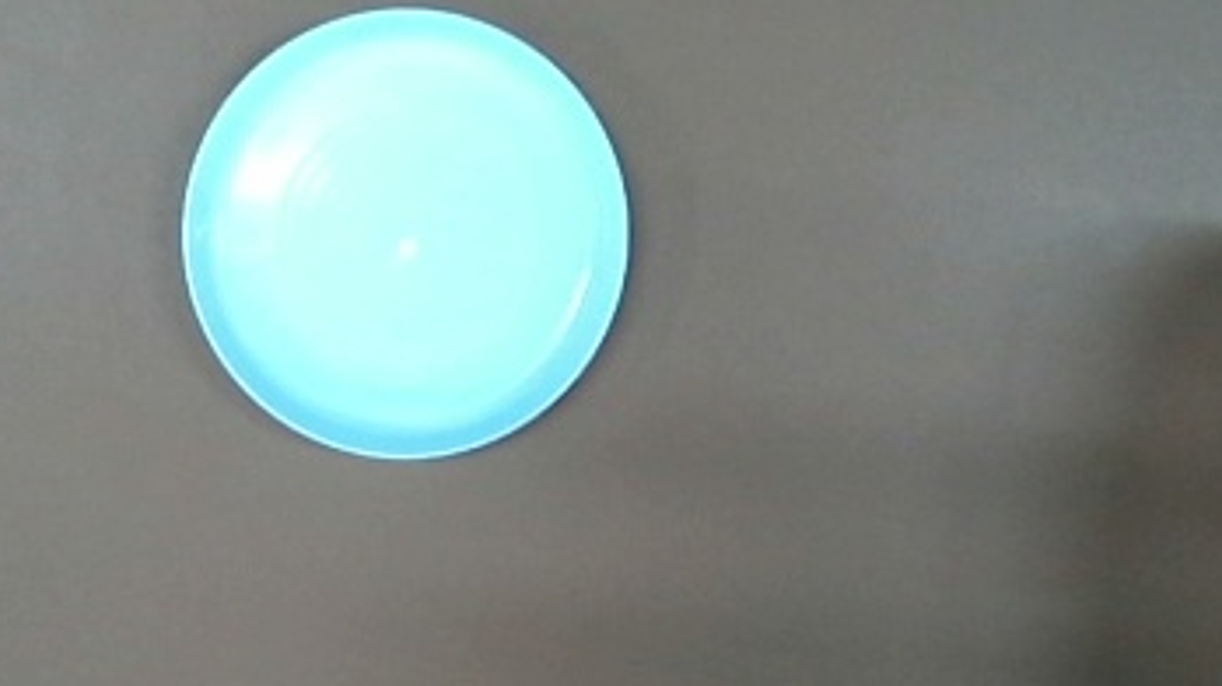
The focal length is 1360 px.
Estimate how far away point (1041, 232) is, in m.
0.581
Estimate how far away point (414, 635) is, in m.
0.607
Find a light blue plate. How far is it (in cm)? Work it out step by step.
Position in the image: (404, 215)
Edges: (406, 12), (406, 456)
Apparent size = 456 - 12 = 444 px
True size: about 18.5 cm
Distance = focal length * true size / apparent size = 1360 * 18.5 / 444 = 56.7 cm
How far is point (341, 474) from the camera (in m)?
0.598
